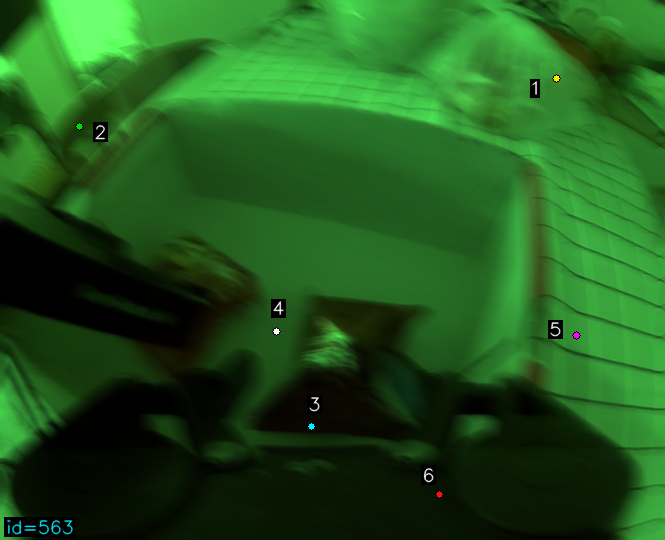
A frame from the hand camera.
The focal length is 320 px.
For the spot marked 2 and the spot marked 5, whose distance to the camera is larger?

The spot marked 2 sits farther back.

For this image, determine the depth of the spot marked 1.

251mm or so.

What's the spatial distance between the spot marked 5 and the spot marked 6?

It's about 247mm.

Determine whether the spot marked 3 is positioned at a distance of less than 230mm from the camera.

Yes

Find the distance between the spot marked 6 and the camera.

Estimated at 43mm.

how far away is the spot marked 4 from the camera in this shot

Looks like 219mm.

